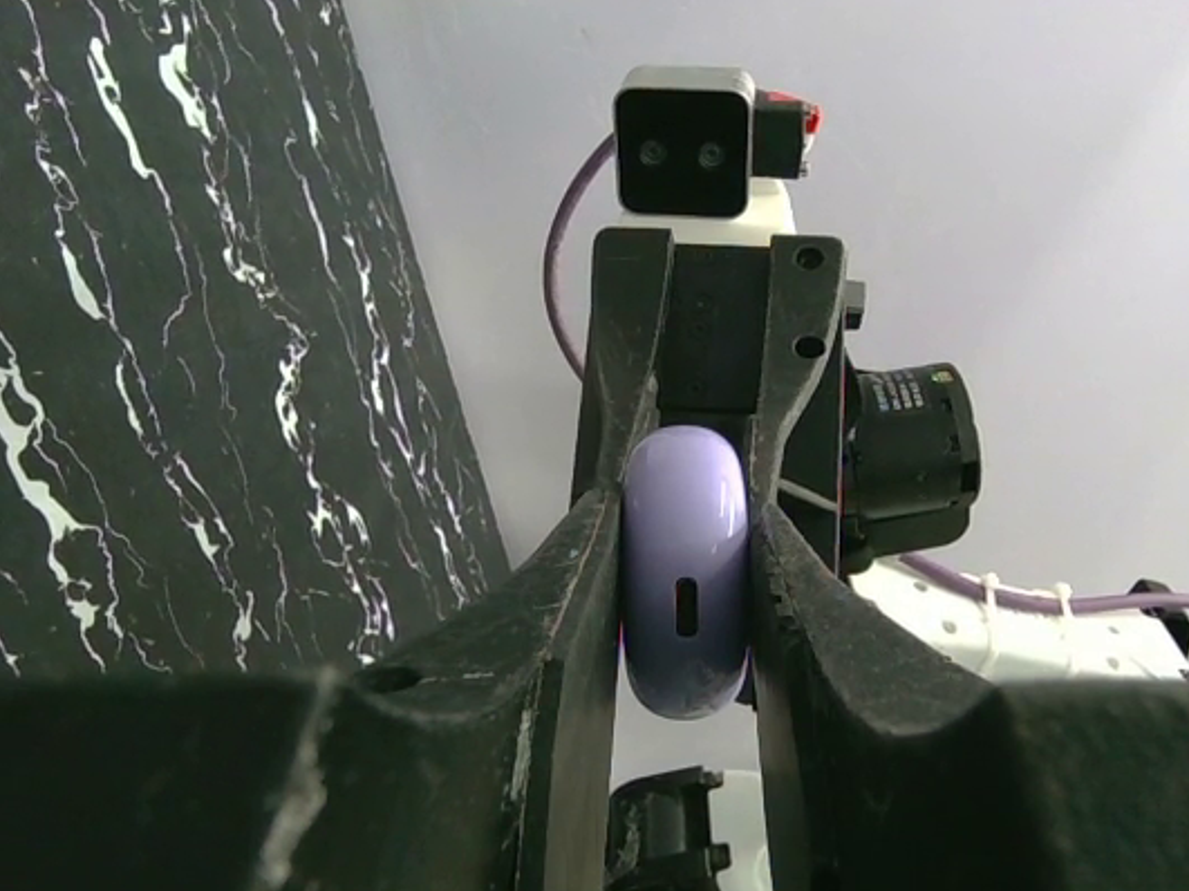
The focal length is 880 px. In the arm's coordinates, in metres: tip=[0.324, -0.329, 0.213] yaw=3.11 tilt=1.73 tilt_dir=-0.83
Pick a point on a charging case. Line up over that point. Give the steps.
Charging case: at (684, 569)
Where the gripper would land: left of the image
Offset right in the image ≈ 0.004 m
Offset up in the image ≈ -0.019 m
Image right, in the arm's axes = (cos(yaw), sin(yaw)) = (cos(3.11), sin(3.11)) = (-1.000, 0.032)
Image up, in the arm's axes = (-sin(yaw), cos(yaw)) = (-0.032, -1.000)
Move = offset right · image right + offset up · image up = 0.004 · (-1.000, 0.032) + (-0.019) · (-0.032, -1.000) = (-0.003, 0.019) m
New position = tip + move = (0.324, -0.329) + (-0.003, 0.019) = (0.321, -0.310) m
Length of the move = √((-0.003)² + 0.019²) = 0.019 m
Lined up already (within 0.02 m)? 0.019 < 0.02, so yes
